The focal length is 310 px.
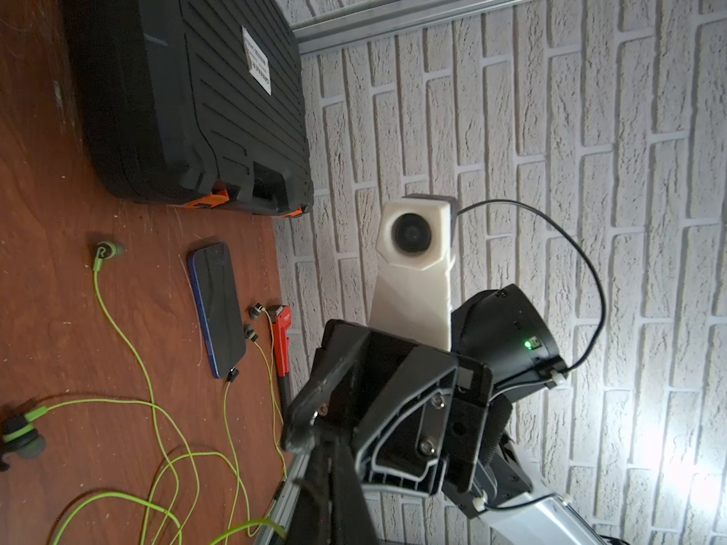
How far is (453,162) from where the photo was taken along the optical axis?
572 mm

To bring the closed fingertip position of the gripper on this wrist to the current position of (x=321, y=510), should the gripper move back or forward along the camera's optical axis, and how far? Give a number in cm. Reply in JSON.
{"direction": "back", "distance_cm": 2.9}

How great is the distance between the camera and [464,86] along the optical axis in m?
0.56

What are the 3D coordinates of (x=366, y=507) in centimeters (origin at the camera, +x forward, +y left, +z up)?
(6.7, 0.0, -4.9)

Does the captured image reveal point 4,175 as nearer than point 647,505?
Yes

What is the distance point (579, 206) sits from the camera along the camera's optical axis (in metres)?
0.56

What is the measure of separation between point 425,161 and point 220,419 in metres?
0.51

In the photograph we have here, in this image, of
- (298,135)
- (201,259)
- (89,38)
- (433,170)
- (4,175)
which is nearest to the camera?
(4,175)

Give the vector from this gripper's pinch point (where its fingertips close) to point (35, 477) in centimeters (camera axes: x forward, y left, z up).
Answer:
(7.0, 19.1, -6.5)

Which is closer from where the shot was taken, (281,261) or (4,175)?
(4,175)

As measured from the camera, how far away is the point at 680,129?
1.727ft

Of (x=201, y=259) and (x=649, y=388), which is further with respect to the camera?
(x=649, y=388)

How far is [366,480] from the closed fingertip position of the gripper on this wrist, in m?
0.06

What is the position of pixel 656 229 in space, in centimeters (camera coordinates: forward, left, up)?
(54.8, -46.7, 6.5)

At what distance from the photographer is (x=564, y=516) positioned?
1.012ft

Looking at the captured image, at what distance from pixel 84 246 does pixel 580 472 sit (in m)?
0.83

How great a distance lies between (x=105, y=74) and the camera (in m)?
0.20

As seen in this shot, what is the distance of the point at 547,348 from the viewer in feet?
0.80

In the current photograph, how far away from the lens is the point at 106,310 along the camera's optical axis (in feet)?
0.71

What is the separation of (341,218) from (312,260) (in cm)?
10.1

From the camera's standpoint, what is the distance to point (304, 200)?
1.696ft

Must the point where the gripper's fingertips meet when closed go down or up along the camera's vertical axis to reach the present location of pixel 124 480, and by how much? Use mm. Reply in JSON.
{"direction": "down", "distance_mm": 102}

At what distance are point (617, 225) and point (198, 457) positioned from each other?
0.69m

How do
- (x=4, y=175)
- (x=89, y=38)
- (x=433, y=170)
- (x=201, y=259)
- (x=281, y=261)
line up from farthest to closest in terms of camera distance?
(x=281, y=261)
(x=433, y=170)
(x=201, y=259)
(x=89, y=38)
(x=4, y=175)

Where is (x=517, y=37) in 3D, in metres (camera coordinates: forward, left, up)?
(0.537, -0.247, 0.357)

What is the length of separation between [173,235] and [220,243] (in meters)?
0.08

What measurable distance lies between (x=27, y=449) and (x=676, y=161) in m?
0.81
